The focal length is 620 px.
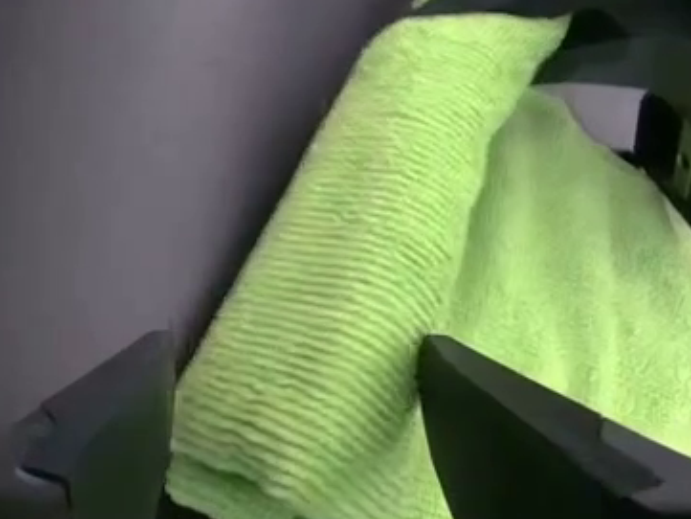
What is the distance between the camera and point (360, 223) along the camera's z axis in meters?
0.120

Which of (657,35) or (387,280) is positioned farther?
(657,35)

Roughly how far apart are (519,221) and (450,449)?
0.377 feet

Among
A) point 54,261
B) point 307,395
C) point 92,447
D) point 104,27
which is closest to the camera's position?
point 92,447

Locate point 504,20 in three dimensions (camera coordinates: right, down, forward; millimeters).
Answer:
(38, -59, 158)

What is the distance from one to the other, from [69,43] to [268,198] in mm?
67

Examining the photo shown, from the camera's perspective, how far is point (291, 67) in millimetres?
186

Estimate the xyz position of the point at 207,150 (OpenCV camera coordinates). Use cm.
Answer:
(-3.7, -2.9, 16.0)

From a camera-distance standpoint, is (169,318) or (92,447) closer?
(92,447)

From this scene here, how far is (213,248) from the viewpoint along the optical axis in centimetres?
14.9

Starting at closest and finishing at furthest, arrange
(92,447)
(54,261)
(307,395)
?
(92,447)
(307,395)
(54,261)

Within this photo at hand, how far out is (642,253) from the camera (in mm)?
218

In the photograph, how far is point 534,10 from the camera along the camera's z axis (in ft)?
0.531

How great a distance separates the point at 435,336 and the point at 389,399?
0.013 metres

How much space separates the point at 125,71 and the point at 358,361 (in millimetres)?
104

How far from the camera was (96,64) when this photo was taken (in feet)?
0.506

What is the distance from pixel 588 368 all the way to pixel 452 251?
0.077 meters

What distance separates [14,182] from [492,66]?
4.50 inches

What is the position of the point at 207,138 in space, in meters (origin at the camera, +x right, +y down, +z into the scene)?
(-0.037, -0.032, 0.161)

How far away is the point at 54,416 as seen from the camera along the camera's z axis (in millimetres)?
67

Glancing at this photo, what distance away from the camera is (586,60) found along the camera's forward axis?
18.1cm

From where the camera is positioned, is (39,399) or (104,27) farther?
(104,27)

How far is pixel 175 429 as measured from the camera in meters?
0.105
